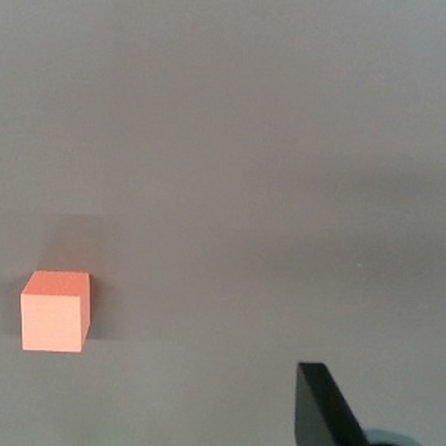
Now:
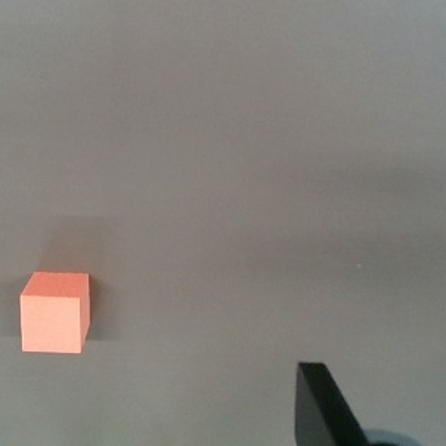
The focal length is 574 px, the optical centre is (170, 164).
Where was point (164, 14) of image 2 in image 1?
[165, 13]
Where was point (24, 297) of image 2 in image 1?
[24, 296]
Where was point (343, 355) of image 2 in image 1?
[343, 355]
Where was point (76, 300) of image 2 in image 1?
[76, 299]
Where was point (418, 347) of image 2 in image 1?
[418, 347]
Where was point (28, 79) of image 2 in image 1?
[29, 78]
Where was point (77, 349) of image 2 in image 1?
[77, 348]
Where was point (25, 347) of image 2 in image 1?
[26, 346]
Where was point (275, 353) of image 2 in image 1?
[275, 353]
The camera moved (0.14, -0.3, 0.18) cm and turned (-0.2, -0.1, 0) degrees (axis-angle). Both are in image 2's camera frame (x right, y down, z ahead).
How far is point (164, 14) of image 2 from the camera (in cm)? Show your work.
Same point in image 1: (165, 13)
Lens distortion: small
Without the rotation = (165, 13) rotated by (0.2, 0.1, 0) degrees = (166, 11)
Disparity in y = 11 - 14 = -3 px, too small to triangulate
Depth: about 55.7 cm
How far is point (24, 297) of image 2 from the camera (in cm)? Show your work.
Same point in image 1: (24, 296)
Lens distortion: small
Without the rotation = (24, 296) rotated by (0.2, 0.1, 0) degrees = (25, 294)
Disparity in y = 294 - 297 = -3 px, too small to triangulate
Depth: about 57.3 cm
